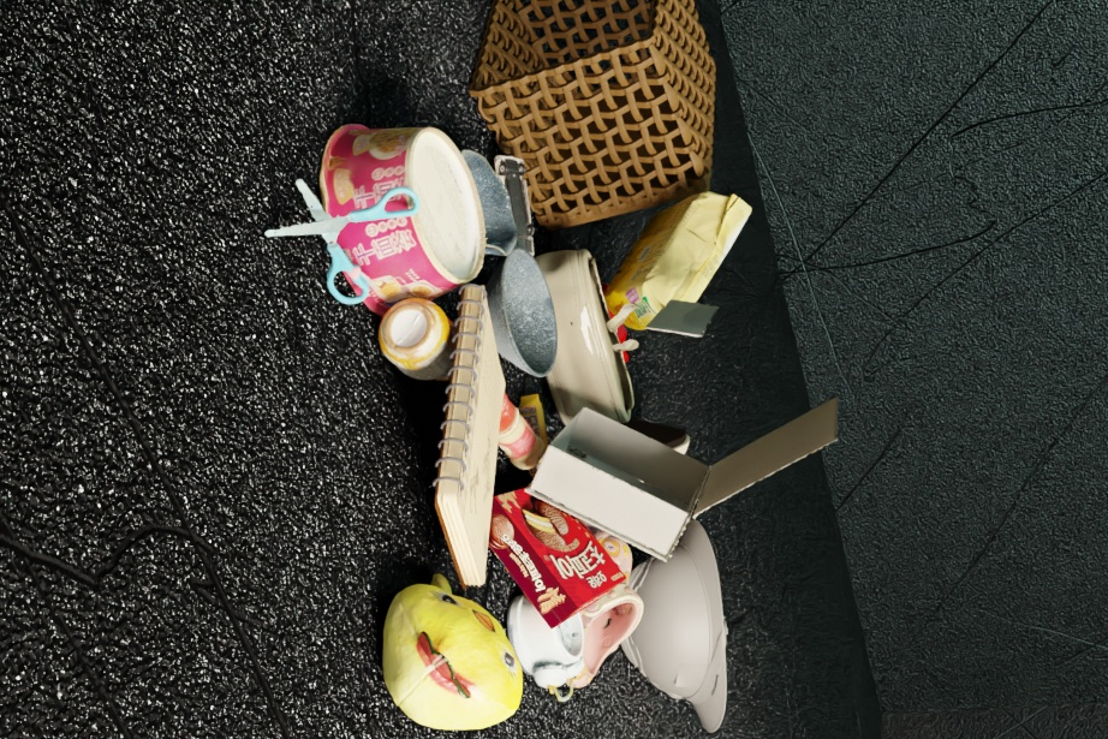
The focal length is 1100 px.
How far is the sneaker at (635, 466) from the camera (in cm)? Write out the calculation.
Edge pixels: (568, 428), (689, 485)
Physical size across the view ≈ 17.2 cm
Size in pixels = √((689 - 568)² + (485 - 428)²) = 134 px
Distance = focal length × physical size / size in pixels = 1100 × 17.2 / 134 = 141.2 cm
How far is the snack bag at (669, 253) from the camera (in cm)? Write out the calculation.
Edge pixels: (717, 193), (630, 328)
Physical size across the view ≈ 19.3 cm
Size in pixels = √((717 - 630)² + (328 - 193)²) = 161 px
Distance = focal length × physical size / size in pixels = 1100 × 19.3 / 161 = 131.9 cm
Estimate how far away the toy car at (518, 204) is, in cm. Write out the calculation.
Edge pixels: (507, 155), (532, 256)
Physical size across the view ≈ 11.7 cm
Size in pixels = √((532 - 507)² + (256 - 155)²) = 104 px
Distance = focal length × physical size / size in pixels = 1100 × 11.7 / 104 = 123.8 cm
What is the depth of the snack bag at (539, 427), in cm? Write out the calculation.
Edge pixels: (522, 396), (533, 471)
Physical size across the view ≈ 8.4 cm
Size in pixels = √((533 - 522)² + (471 - 396)²) = 76 px
Distance = focal length × physical size / size in pixels = 1100 × 8.4 / 76 = 121.6 cm
